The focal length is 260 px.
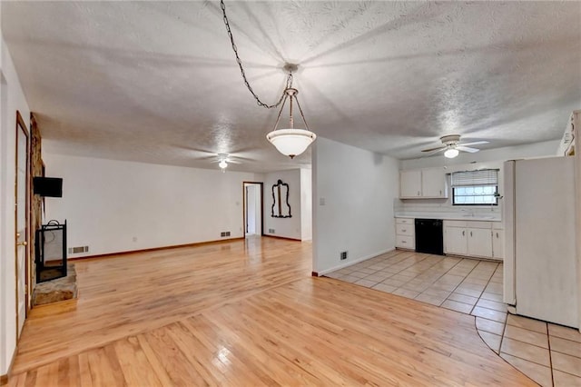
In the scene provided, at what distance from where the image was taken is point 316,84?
2.44 meters

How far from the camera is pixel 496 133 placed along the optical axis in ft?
14.3

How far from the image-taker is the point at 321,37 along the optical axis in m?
1.74

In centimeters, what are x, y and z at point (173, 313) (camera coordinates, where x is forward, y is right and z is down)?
(310, -139, 143)

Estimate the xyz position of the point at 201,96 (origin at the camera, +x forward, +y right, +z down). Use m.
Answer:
(2.74, -0.93, -1.02)

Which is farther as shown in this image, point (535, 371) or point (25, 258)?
point (25, 258)

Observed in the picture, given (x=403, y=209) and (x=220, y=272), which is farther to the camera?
(x=403, y=209)

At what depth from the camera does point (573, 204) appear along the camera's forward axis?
2.70 meters

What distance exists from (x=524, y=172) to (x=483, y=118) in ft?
3.11

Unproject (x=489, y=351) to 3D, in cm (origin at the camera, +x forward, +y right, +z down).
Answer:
(229, 175, 138)

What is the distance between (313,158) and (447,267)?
130 inches

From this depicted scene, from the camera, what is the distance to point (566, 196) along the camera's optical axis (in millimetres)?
2736

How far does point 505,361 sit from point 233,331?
94.7 inches

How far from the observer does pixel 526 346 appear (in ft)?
7.72

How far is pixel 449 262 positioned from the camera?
5.28m

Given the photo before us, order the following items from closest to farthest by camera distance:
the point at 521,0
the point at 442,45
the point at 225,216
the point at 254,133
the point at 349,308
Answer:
the point at 521,0 < the point at 442,45 < the point at 349,308 < the point at 254,133 < the point at 225,216

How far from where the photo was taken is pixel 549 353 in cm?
224

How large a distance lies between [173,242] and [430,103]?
7199mm

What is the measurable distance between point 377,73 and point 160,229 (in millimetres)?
7031

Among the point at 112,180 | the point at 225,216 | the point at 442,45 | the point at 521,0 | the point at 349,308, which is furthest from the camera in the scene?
the point at 225,216

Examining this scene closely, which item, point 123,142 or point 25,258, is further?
point 123,142

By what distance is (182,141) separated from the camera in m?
4.67

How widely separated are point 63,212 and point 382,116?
22.8ft
